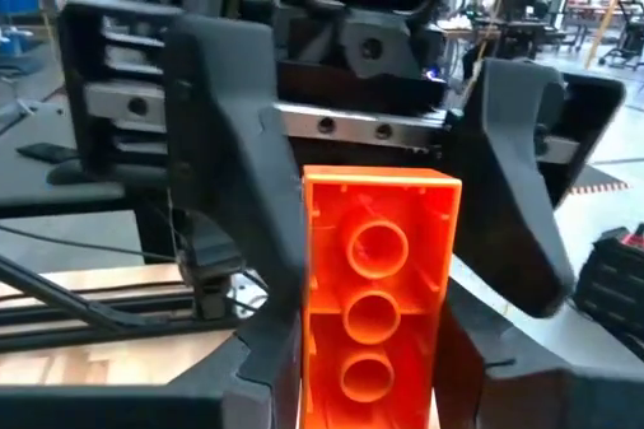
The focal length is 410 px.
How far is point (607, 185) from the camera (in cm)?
330.5
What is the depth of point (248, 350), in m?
0.069
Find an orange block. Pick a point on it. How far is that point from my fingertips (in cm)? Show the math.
Where the fingertips would meet: pixel (345, 303), depth ≈ 10.9 cm
Orange block: pixel (382, 209), depth ≈ 8.8 cm
Ahead = object depth - fingertip depth = 8.8 - 10.9 = -2.1 cm
Right of the fingertips ≈ 0.6 cm
Down from the fingertips ≈ -2.4 cm
Straight-line distance = √(ahead² + right² + down²) = √((-2.1)² + 0.6² + (-2.4)²) = 3.2 cm
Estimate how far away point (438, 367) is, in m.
0.076
